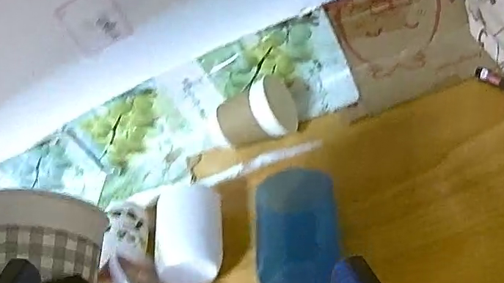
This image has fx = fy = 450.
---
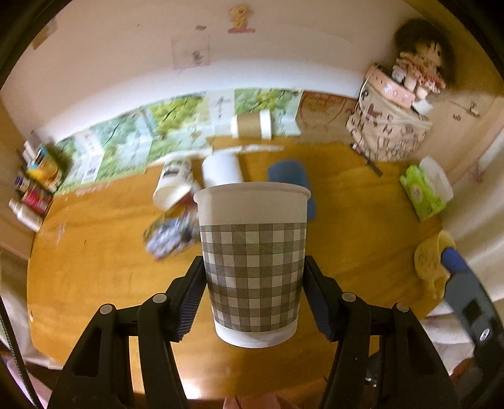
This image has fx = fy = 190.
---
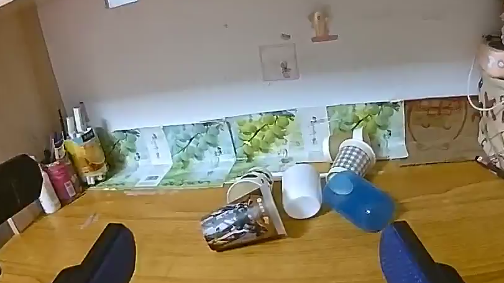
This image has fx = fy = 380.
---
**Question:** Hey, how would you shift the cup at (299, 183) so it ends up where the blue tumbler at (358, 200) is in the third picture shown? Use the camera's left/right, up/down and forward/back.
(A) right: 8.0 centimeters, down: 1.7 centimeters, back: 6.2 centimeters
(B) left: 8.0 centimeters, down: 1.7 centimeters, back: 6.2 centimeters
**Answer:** (A) right: 8.0 centimeters, down: 1.7 centimeters, back: 6.2 centimeters

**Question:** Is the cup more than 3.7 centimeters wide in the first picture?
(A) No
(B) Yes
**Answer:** (B) Yes

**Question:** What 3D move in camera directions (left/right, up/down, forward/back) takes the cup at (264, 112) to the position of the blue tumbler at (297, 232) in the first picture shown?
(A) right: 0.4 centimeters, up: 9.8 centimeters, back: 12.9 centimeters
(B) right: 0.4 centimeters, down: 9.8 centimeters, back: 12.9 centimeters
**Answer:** (B) right: 0.4 centimeters, down: 9.8 centimeters, back: 12.9 centimeters

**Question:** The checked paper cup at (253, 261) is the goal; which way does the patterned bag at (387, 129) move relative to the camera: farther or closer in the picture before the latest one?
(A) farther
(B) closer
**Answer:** (B) closer

